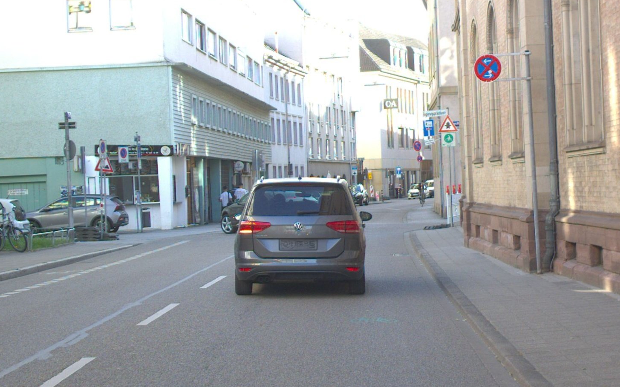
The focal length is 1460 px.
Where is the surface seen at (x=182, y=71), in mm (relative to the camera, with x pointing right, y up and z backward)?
(-4906, 4671, -56169)

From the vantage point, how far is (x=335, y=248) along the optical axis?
61.8 ft

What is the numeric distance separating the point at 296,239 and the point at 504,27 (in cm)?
953

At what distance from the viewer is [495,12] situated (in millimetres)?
27455

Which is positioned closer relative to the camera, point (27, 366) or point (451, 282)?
point (27, 366)

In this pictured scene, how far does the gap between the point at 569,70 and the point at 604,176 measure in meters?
2.94

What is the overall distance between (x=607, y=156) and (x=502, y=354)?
6.50 m

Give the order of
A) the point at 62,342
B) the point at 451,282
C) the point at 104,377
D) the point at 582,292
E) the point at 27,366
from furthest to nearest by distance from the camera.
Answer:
1. the point at 451,282
2. the point at 582,292
3. the point at 62,342
4. the point at 27,366
5. the point at 104,377

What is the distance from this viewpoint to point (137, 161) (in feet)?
187

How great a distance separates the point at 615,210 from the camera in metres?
18.2

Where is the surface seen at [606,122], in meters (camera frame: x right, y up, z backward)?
(3.87, 0.92, -19.01)

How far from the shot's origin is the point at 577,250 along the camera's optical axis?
67.2ft

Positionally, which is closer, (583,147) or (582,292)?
(582,292)

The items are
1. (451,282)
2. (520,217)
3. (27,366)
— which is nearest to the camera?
(27,366)

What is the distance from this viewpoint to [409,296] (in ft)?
64.3

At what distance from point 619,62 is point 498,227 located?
1067cm

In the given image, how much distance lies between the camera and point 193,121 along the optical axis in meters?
57.6

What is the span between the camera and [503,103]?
26.9 m

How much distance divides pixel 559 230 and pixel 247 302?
526 centimetres

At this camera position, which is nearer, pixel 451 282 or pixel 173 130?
pixel 451 282

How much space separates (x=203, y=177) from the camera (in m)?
62.6

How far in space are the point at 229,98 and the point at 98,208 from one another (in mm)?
16644

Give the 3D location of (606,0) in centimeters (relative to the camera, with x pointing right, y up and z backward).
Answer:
(385, 250, -1896)
